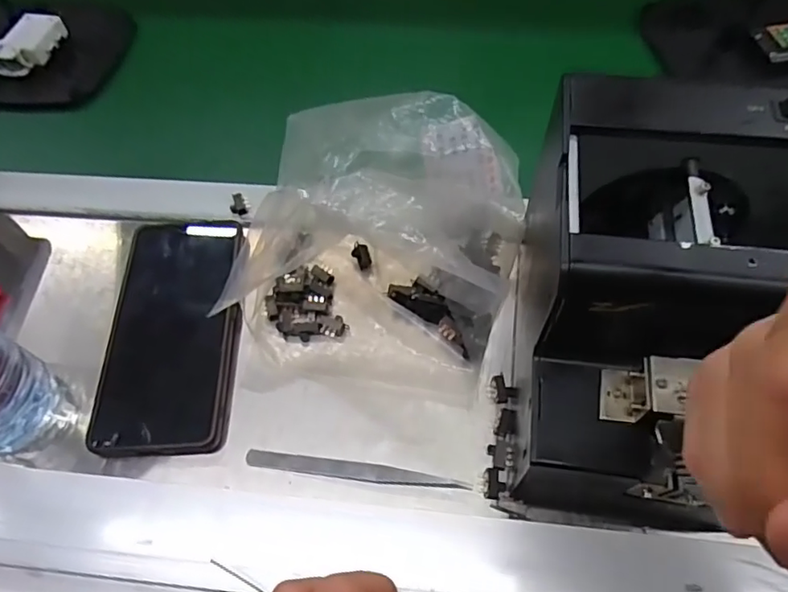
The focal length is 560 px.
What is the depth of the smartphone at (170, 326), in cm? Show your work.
Opposite edges: (182, 224), (154, 455)
Real size across the view ≈ 15.2 cm
Size in pixels = √((182 - 154)² + (455 - 224)²) = 233 px
Depth = focal length × real size / size in pixels = 560 × 15.2 / 233 = 36.5 cm
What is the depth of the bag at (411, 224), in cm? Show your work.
Opposite edges: (234, 259), (515, 259)
Real size across the view ≈ 17.8 cm
Size in pixels = 515 - 234 = 281 px
Depth = focal length × real size / size in pixels = 560 × 17.8 / 281 = 35.5 cm
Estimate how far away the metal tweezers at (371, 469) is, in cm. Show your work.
Opposite edges: (245, 457), (469, 485)
Real size across the view ≈ 13.0 cm
Size in pixels = √((469 - 245)² + (485 - 457)²) = 226 px
Depth = focal length × real size / size in pixels = 560 × 13.0 / 226 = 32.2 cm
